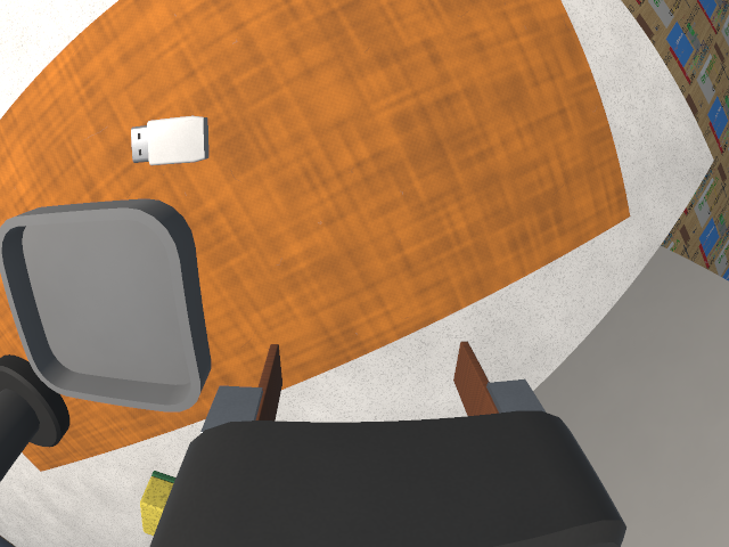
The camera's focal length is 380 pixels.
**Question:** Say which is more distant from the camera: the plug at <171, 140> or the tray at <108, 301>.
**Answer:** The tray

**Question:** Say which is more distant from the camera: the spot at pixel <353, 18> or the spot at pixel <9, 339>.
**Answer:** The spot at pixel <9, 339>

**Question:** Say which is more distant from the camera: the spot at pixel <387, 218> or the spot at pixel <572, 359>.
**Answer:** The spot at pixel <572, 359>

**Question:** Say which is more distant from the camera: the spot at pixel <588, 189> or the spot at pixel <562, 409>.
**Answer:** The spot at pixel <562, 409>

**Question:** what depth is the spot at pixel <235, 219> at
**Answer:** 0.191m

**Question:** I need the actual distance from the plug at <171, 140> to the spot at pixel <588, 189>, not the on-screen one.
**Answer:** 0.238m

